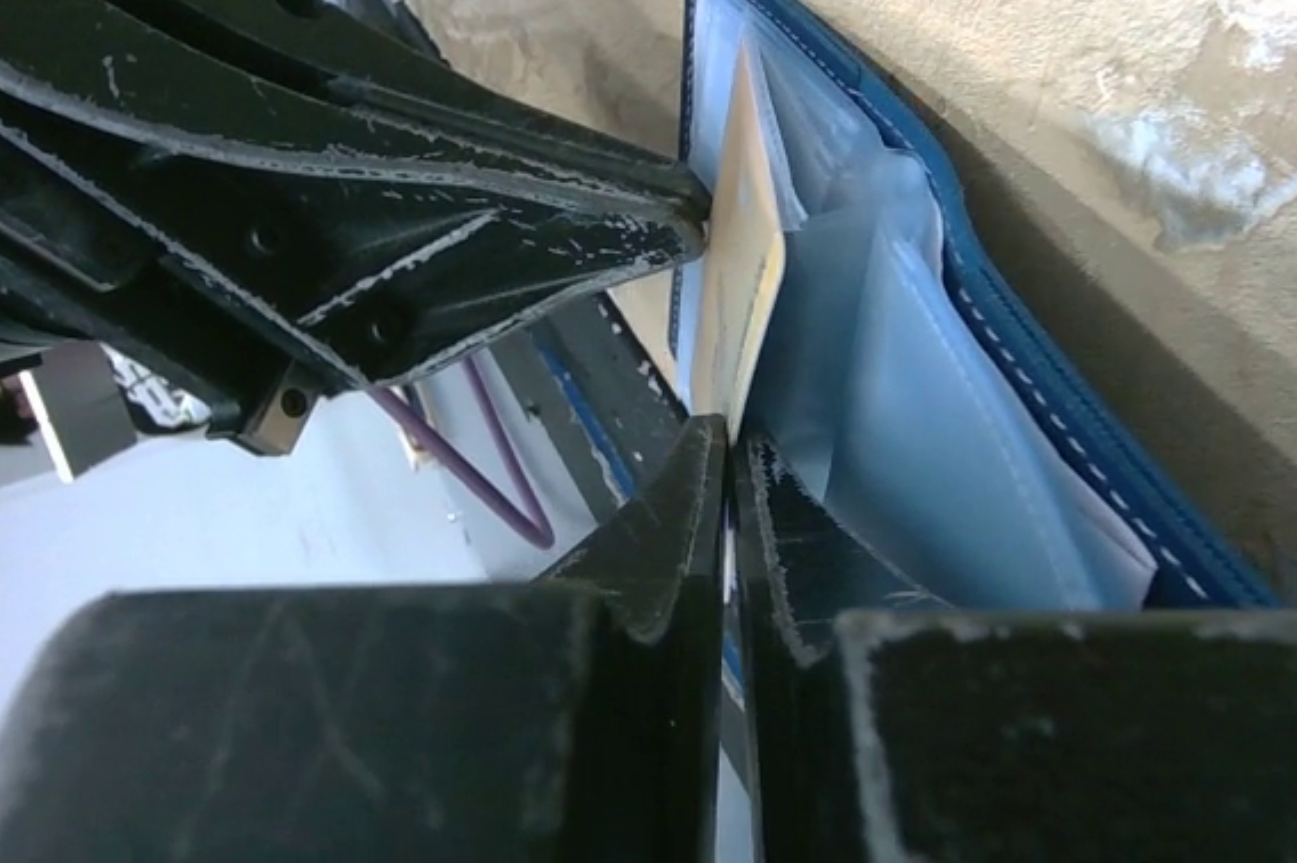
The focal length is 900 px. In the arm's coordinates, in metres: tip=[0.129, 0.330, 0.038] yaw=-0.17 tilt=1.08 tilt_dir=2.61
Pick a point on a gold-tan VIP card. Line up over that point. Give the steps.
Gold-tan VIP card: at (745, 247)
Spot straight below the gripper: (861, 390)
Offset right in the picture ≈ -0.005 m
Offset up in the picture ≈ 0.033 m
Picture right, in the arm's axes = (cos(yaw), sin(yaw)) = (cos(-0.17), sin(-0.17)) = (0.986, -0.169)
Picture up, in the arm's axes = (-sin(yaw), cos(yaw)) = (0.169, 0.986)
Move = offset right × picture right + offset up × picture up = -0.005 × (0.986, -0.169) + 0.033 × (0.169, 0.986) = (0.001, 0.033) m
Target = tip + move = (0.129, 0.330) + (0.001, 0.033) = (0.130, 0.363) m
Length of the move = √(0.001² + 0.033²) = 0.033 m
Lined up already (within 0.02 m)? 0.033 ≥ 0.02, so no
